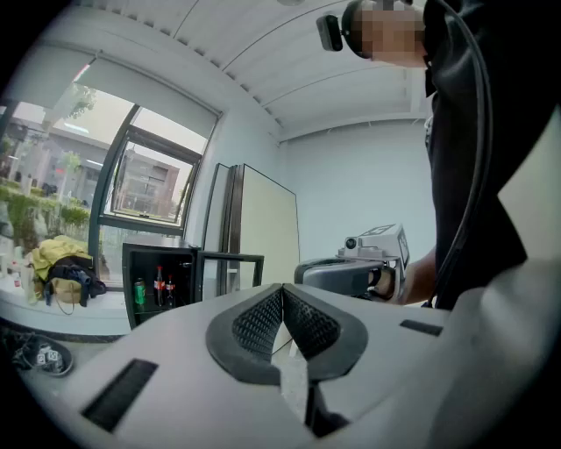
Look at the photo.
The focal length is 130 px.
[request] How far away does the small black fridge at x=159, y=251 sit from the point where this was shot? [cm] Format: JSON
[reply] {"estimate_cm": 47.7}
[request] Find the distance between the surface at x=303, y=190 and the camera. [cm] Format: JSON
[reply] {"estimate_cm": 167.7}
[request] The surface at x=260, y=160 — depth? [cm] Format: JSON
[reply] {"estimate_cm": 164.7}
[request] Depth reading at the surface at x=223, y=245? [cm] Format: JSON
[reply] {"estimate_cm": 106.9}
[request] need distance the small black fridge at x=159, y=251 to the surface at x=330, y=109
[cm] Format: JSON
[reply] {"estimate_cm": 221.2}
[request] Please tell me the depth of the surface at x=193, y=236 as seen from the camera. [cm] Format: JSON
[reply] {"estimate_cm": 106.0}
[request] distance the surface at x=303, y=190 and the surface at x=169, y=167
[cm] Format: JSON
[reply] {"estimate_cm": 160.3}
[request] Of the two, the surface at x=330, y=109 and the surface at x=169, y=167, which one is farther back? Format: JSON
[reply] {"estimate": "surface at x=330, y=109"}
